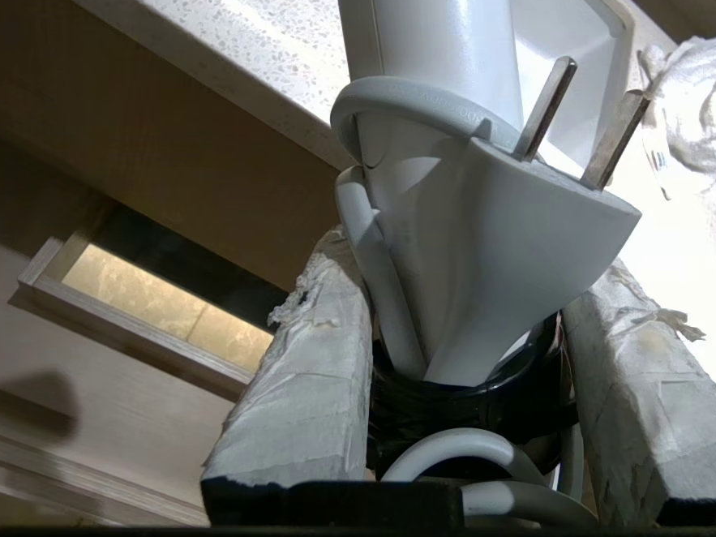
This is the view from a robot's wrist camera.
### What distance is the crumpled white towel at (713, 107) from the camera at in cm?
50cm

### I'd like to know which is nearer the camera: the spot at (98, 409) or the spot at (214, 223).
the spot at (214, 223)

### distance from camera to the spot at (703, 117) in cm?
51cm

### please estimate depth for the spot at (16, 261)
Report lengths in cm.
75cm

